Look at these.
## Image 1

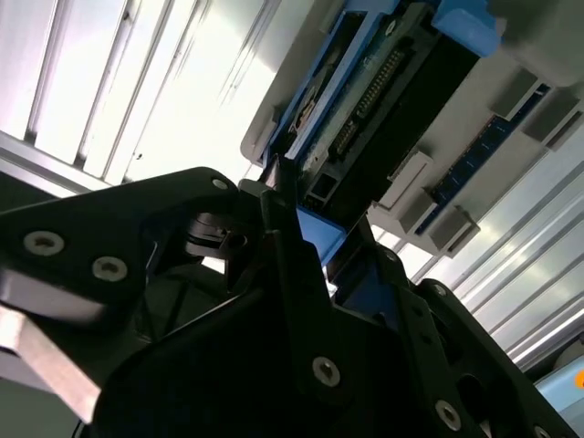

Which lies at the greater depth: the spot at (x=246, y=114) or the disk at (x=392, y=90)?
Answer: spot at (x=246, y=114)
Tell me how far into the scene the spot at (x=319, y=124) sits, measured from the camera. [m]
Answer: 0.142
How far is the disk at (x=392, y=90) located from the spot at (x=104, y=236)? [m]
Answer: 0.089
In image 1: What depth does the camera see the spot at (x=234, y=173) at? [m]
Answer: 0.305
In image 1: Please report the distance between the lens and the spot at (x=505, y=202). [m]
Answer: 0.317
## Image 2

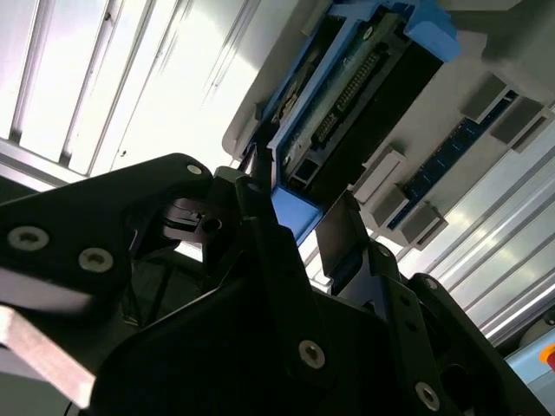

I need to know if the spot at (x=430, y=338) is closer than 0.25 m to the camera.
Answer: yes
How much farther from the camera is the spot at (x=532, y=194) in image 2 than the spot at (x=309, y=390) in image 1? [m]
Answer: 0.262
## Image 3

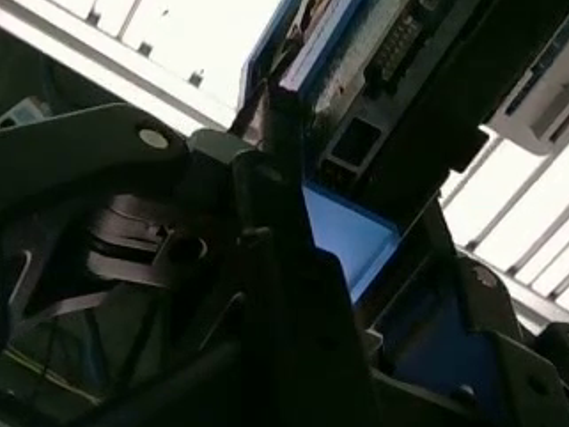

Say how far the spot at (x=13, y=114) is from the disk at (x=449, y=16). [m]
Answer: 1.461
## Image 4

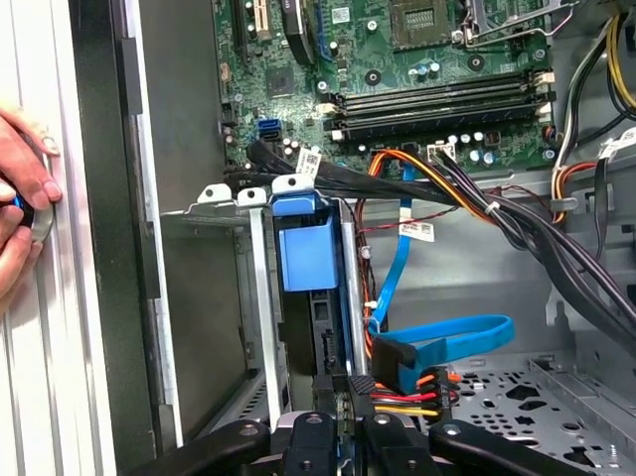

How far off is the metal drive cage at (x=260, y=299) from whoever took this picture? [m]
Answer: 0.170
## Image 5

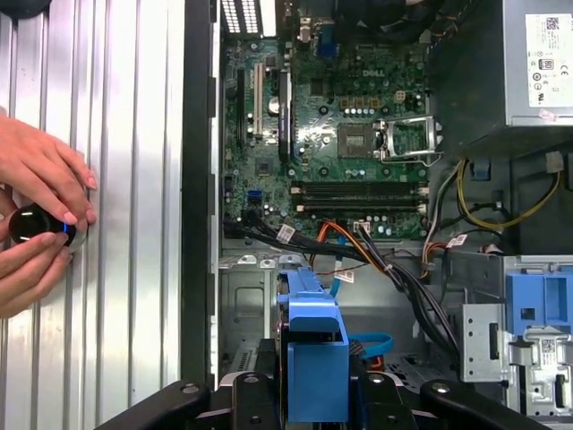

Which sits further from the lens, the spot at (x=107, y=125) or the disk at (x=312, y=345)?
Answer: spot at (x=107, y=125)
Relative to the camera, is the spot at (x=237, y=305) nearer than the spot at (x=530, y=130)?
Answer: no
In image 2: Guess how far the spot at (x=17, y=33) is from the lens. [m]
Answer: 0.242
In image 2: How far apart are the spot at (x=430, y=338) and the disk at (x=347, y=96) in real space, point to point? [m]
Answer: 0.083
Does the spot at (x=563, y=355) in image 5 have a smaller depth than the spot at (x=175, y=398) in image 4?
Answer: no
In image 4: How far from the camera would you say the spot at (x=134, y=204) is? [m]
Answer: 0.161
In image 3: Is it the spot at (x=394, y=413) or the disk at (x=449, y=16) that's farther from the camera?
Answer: disk at (x=449, y=16)
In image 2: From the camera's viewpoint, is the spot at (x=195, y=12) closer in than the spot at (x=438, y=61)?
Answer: no
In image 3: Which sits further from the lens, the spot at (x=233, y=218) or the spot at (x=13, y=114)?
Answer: spot at (x=13, y=114)
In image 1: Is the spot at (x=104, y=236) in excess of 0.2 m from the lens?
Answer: no
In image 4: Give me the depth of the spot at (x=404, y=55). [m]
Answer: 0.296
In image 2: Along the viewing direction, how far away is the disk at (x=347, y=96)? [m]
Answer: 0.120
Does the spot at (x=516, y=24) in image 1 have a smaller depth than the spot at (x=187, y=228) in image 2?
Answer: no
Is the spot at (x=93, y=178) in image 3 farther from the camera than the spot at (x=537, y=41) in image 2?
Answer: no
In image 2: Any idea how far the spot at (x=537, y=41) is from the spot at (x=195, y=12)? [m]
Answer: 0.206
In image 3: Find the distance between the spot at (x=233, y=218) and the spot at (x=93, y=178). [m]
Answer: 0.027
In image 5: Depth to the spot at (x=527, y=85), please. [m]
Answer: 0.289
